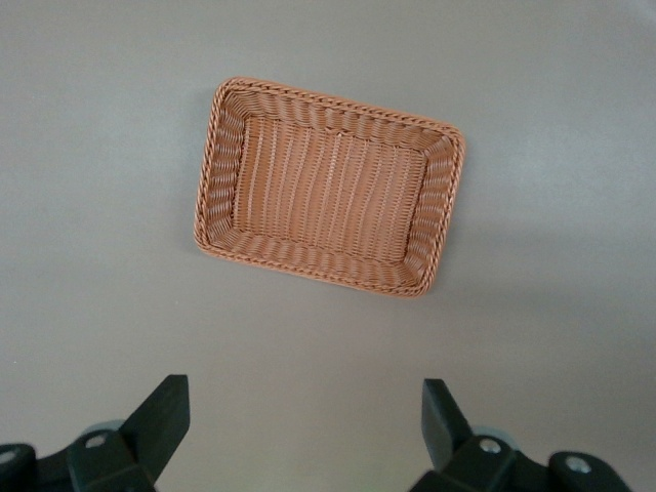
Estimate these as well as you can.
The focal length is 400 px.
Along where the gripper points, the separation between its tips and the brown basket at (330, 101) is 386 millimeters.
